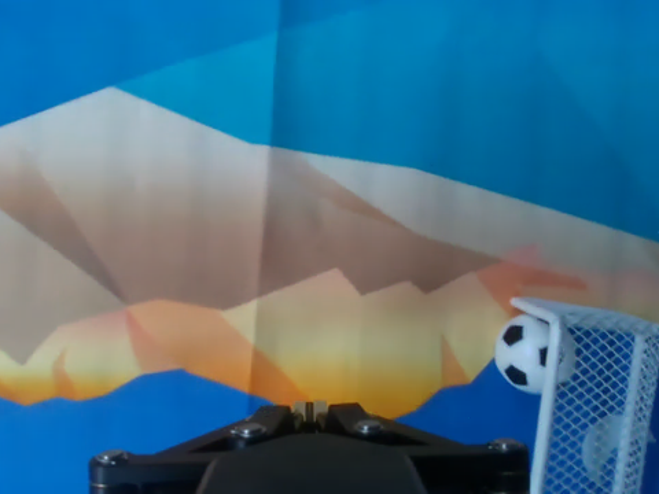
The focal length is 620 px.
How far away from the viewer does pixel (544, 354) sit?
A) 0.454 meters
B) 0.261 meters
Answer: B
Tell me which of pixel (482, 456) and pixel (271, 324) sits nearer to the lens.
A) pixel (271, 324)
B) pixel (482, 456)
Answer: B
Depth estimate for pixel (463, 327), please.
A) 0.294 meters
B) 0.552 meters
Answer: A
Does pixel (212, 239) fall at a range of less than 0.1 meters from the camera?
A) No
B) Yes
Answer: A
